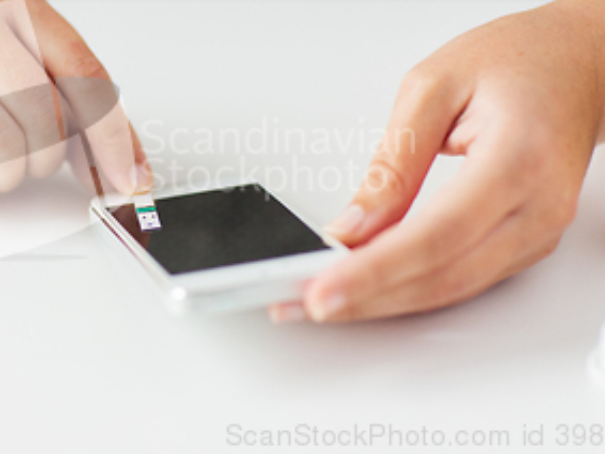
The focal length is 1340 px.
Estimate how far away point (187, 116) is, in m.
0.633
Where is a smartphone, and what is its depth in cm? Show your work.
Location: (219, 247)
Endpoints: (97, 221), (343, 255)
Size in the image = √((343 − 97)² + (255 − 221)²) = 248 px
Physical size ≈ 8.5 cm
Distance = focal length × physical size ÷ size in the image = 1340 × 8.5 ÷ 248 = 45.9 cm
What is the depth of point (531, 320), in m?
0.459
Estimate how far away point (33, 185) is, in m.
0.570
